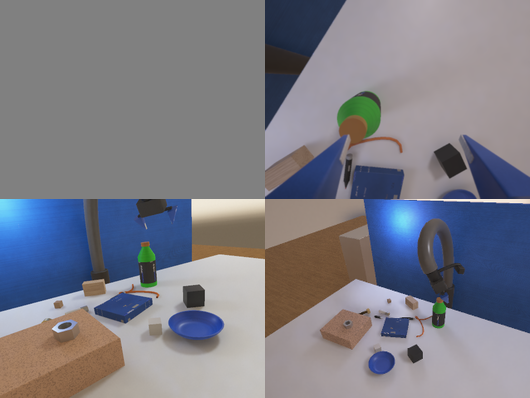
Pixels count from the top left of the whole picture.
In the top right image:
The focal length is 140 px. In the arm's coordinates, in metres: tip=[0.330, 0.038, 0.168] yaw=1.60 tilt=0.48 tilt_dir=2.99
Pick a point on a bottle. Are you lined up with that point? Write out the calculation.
Bottle: at (362, 111)
Spot straight below the gripper: (389, 99)
Gap right in the picture ≈ -0.044 m
Gap up in the picture ≈ 0.005 m, ignoring height (the point only appears below the landing spot because of the viewpoint)
Picture right, in the arm's axes = (cos(yaw), sin(yaw)) = (cos(1.60), sin(1.60)) = (-0.029, 1.000)
Picture up, in the arm's axes = (-sin(yaw), cos(yaw)) = (-1.000, -0.029)
Move = gap right × picture right + gap up × picture up = -0.044 × (-0.029, 1.000) + 0.005 × (-1.000, -0.029) = (-0.004, -0.044) m
Goal = tip + move = (0.330, 0.038) + (-0.004, -0.044) = (0.326, -0.006) m
Distance to move = √((-0.004)² + (-0.044)²) = 0.044 m
Lined up (within 0.02 m)? 0.044 ≥ 0.02, so no
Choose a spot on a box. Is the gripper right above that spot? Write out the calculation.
Box: at (377, 183)
Spot straight below the gripper: (389, 99)
Gap right in the picture ≈ -0.032 m
Gap up in the picture ≈ -0.192 m
Picture right, in the arm's axes = (cos(yaw), sin(yaw)) = (cos(1.60), sin(1.60)) = (-0.029, 1.000)
Picture up, in the arm's axes = (-sin(yaw), cos(yaw)) = (-1.000, -0.029)
Move = gap right × picture right + gap up × picture up = -0.032 × (-0.029, 1.000) + (-0.192) × (-1.000, -0.029) = (0.193, -0.026) m
Goal = tip + move = (0.330, 0.038) + (0.193, -0.026) = (0.523, 0.012) m
Distance to move = √(0.193² + (-0.026)²) = 0.195 m
Lined up (within 0.02 m)? 0.195 ≥ 0.02, so no
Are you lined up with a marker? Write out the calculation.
Marker: at (348, 169)
Spot straight below the gripper: (389, 99)
Gap right in the picture ≈ -0.097 m
Gap up in the picture ≈ -0.157 m
Picture right, in the arm's axes = (cos(yaw), sin(yaw)) = (cos(1.60), sin(1.60)) = (-0.029, 1.000)
Picture up, in the arm's axes = (-sin(yaw), cos(yaw)) = (-1.000, -0.029)
Move = gap right × picture right + gap up × picture up = -0.097 × (-0.029, 1.000) + (-0.157) × (-1.000, -0.029) = (0.160, -0.092) m
Goal = tip + move = (0.330, 0.038) + (0.160, -0.092) = (0.490, -0.054) m
Distance to move = √(0.160² + (-0.092)²) = 0.185 m
Lined up (within 0.02 m)? 0.185 ≥ 0.02, so no
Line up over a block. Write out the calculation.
Block: at (287, 167)
Spot straight below the gripper: (389, 99)
Gap right in the picture ≈ -0.201 m
Gap up in the picture ≈ -0.122 m
Picture right, in the arm's axes = (cos(yaw), sin(yaw)) = (cos(1.60), sin(1.60)) = (-0.029, 1.000)
Picture up, in the arm's axes = (-sin(yaw), cos(yaw)) = (-1.000, -0.029)
Move = gap right × picture right + gap up × picture up = -0.201 × (-0.029, 1.000) + (-0.122) × (-1.000, -0.029) = (0.128, -0.197) m
Goal = tip + move = (0.330, 0.038) + (0.128, -0.197) = (0.458, -0.159) m
Distance to move = √(0.128² + (-0.197)²) = 0.235 m
Already lined up (within 0.02 m)? 0.235 ≥ 0.02, so no
